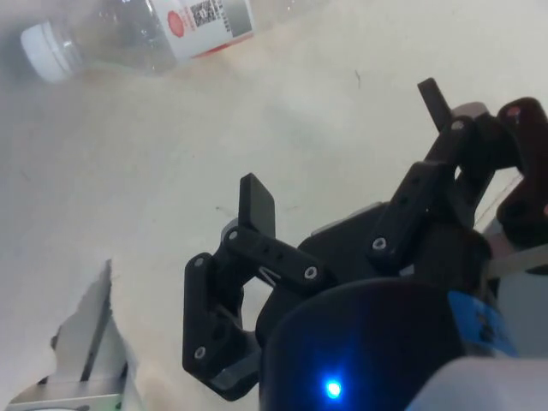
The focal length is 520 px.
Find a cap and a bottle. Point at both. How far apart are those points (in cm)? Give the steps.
Cap: at (44, 53), depth ≈ 27.9 cm
Bottle: at (143, 36), depth ≈ 27.8 cm
Difference in the image plane ≈ 5.3 cm
Depth difference = 27.9 − 27.8 = 0.1 cm
Straight-line distance = √(difference in the image plane² + depth difference²) = √(5.3² + 0.1²) = 5.3 cm
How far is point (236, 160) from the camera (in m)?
0.427
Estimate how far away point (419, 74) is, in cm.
44.0
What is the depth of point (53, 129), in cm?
35.5
